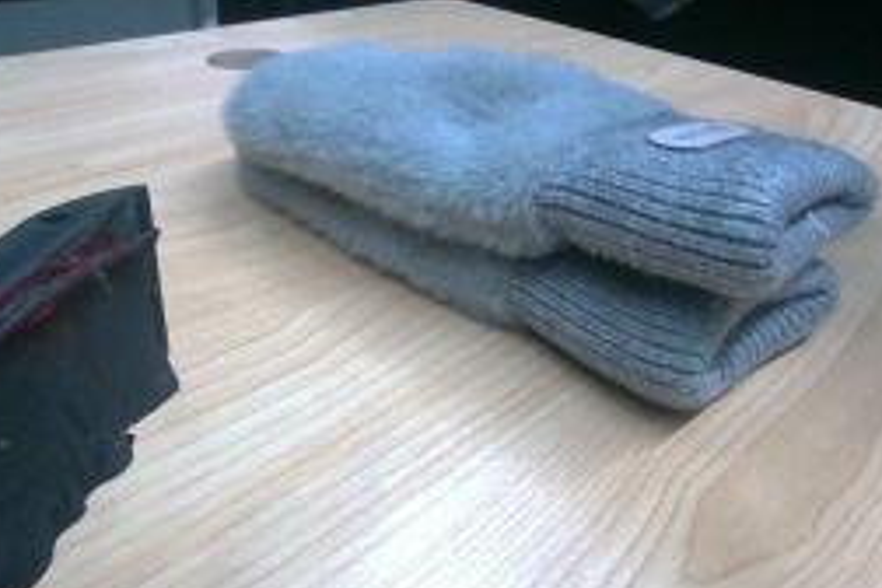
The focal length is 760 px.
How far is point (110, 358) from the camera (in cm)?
7.8
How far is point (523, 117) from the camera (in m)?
0.231
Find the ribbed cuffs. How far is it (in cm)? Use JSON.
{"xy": [698, 236], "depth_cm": 17.3}
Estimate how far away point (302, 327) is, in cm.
22.6
